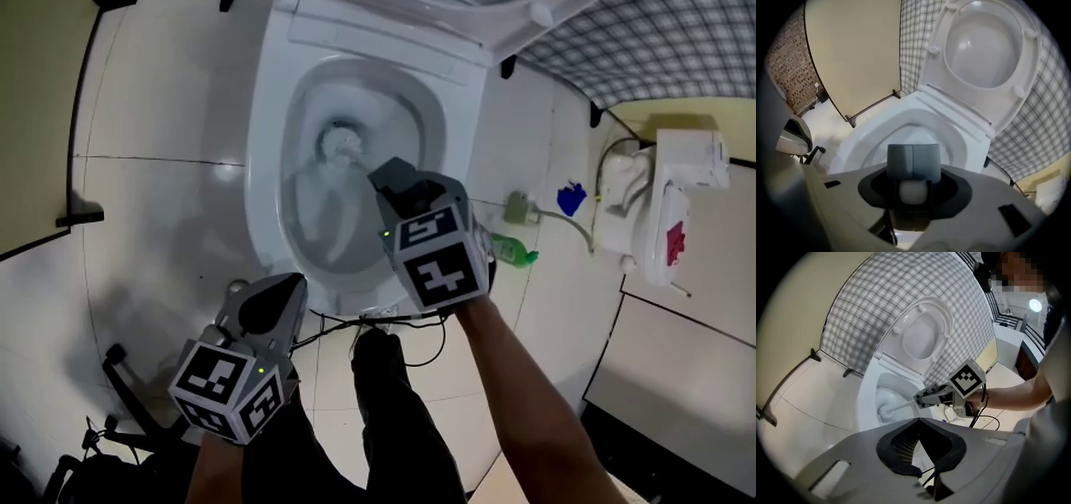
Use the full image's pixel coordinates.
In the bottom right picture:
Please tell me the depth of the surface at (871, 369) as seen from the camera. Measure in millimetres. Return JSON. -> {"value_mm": 284}
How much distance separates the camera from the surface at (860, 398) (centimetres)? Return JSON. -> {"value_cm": 16.6}
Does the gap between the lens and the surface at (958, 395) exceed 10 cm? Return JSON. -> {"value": true}
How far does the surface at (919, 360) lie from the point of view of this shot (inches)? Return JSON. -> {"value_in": 18.2}
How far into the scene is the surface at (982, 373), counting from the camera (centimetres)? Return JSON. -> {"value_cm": 13.0}
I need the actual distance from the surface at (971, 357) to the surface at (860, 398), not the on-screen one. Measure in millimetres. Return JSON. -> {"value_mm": 1339}
